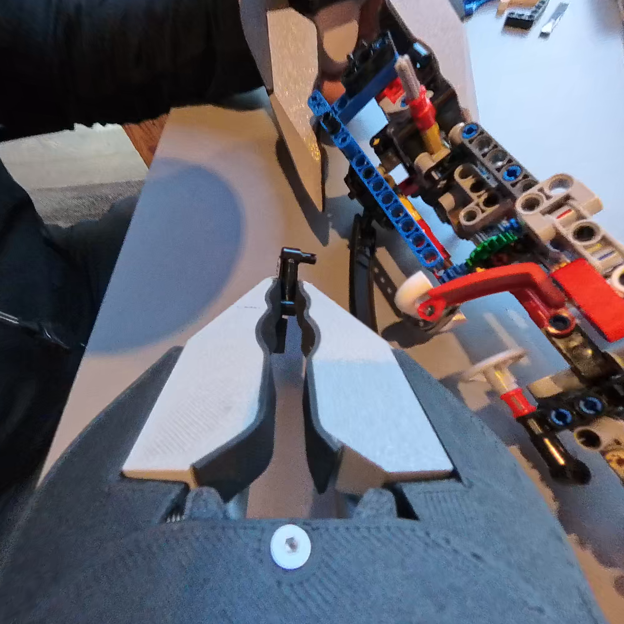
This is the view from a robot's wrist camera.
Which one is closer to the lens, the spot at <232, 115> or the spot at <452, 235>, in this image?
spot at <452, 235>

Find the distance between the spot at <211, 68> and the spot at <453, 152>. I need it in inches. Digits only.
9.8

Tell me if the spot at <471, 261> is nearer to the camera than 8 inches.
yes

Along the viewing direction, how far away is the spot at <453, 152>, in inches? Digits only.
5.4

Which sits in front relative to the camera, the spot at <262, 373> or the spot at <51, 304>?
spot at <262, 373>

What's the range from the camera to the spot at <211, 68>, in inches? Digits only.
11.2

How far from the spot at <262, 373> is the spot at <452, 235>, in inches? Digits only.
7.3

